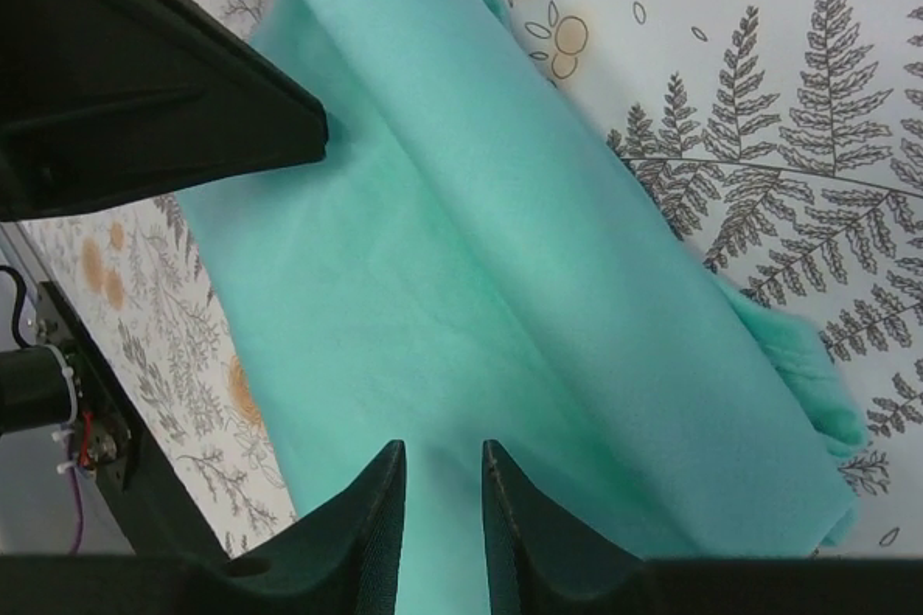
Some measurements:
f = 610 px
### What is the remaining forward travel for the fingers to reach the teal cloth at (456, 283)?
Approx. 5.1cm.

